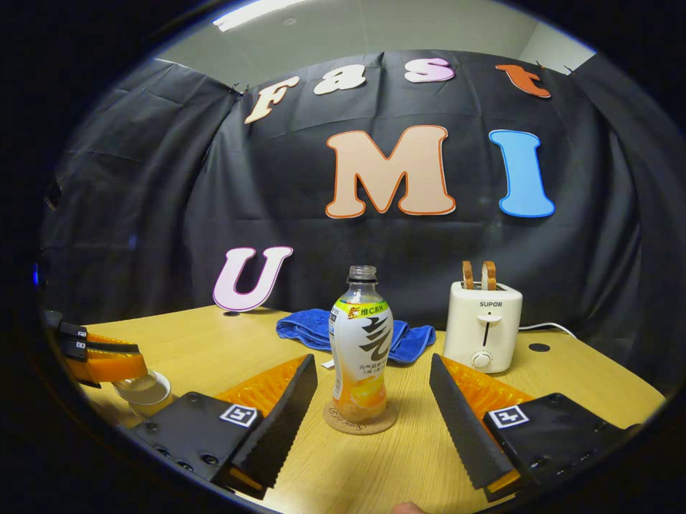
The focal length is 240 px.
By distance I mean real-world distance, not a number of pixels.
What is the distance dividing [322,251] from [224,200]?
53.1 centimetres

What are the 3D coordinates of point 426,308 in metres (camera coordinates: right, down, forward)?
(0.231, 0.165, 0.588)

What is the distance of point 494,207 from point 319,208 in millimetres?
523

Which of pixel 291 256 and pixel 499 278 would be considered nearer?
pixel 499 278

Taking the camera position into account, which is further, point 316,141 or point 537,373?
point 316,141

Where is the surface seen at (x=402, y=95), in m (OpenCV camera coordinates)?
(0.175, -0.650, 0.589)

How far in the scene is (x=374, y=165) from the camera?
64.2 centimetres

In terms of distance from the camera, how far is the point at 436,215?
1.871 ft

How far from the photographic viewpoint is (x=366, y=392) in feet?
0.648

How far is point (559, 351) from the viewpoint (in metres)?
0.286

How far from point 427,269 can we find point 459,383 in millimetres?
523

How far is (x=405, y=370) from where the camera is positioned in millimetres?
358

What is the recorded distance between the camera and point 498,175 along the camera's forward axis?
48.1cm

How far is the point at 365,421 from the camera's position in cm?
20.5

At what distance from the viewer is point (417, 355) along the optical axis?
41.1cm

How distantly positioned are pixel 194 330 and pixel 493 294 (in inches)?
27.26

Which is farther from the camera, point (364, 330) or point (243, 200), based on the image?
point (243, 200)

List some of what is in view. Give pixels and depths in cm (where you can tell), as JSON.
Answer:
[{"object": "toaster", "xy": [483, 325], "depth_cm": 28.9}, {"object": "bottle", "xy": [359, 350], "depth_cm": 19.2}, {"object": "coaster", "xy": [360, 420], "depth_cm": 20.4}, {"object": "cup", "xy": [144, 391]}]
